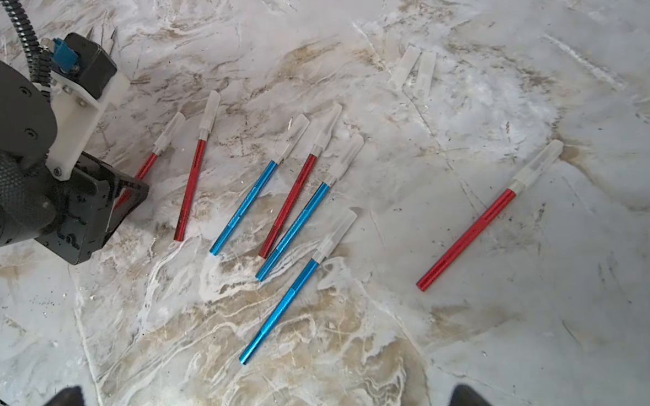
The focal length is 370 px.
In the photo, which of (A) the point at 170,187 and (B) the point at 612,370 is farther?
(A) the point at 170,187

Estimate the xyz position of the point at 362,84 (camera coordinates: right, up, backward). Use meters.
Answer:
(0.031, 0.102, -0.348)

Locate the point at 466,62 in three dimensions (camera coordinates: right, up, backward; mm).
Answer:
(118, 112, -340)

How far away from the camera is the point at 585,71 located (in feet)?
1.059

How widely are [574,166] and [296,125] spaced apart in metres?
0.212

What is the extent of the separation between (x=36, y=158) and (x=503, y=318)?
0.983ft

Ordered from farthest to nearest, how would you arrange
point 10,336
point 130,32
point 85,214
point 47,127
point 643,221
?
point 130,32 > point 10,336 > point 643,221 > point 85,214 > point 47,127

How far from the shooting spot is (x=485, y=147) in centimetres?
31.5

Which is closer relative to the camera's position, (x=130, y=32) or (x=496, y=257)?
(x=496, y=257)

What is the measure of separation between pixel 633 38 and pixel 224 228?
1.161 ft

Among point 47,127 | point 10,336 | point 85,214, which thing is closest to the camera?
point 47,127

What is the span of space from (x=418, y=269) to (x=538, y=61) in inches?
7.41

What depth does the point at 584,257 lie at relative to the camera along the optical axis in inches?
11.17

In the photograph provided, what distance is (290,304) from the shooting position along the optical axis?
29.4cm

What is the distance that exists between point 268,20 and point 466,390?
37.8cm

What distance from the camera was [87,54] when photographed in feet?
0.796

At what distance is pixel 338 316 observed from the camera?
0.956ft

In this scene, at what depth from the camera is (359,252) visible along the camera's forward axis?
304 mm

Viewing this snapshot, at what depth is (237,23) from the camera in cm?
39.3

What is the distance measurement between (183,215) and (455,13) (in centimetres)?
30.2

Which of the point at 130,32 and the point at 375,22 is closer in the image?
the point at 375,22

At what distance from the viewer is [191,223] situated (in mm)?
331

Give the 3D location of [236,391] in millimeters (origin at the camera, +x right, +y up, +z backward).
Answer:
(-70, -137, -284)
